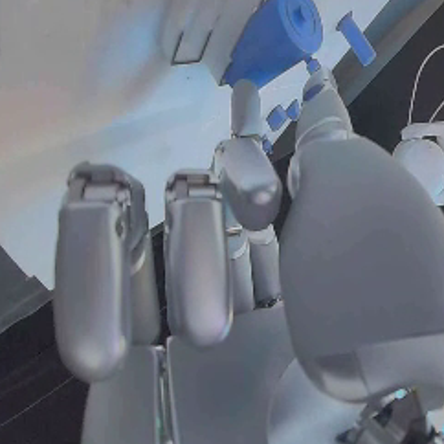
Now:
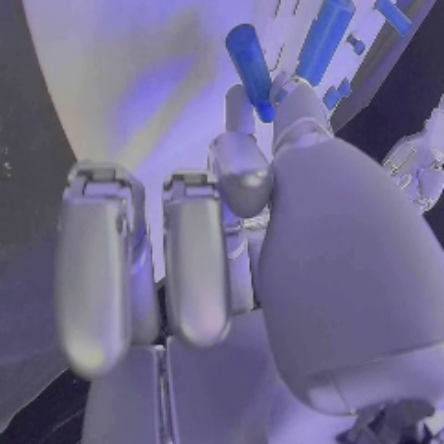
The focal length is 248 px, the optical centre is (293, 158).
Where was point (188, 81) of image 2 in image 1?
[77, 47]
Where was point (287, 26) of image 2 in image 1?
[217, 7]
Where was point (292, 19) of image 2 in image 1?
out of view
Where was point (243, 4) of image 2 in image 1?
out of view
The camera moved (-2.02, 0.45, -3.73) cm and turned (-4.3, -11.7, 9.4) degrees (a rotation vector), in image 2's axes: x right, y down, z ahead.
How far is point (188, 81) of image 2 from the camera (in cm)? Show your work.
Match in image 1: (77, 47)
Lens distortion: too large to triangulate
Depth ≈ 12.9 cm
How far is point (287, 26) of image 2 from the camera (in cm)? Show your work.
Match in image 1: (217, 7)
Lens distortion: too large to triangulate
Depth ≈ 14.7 cm
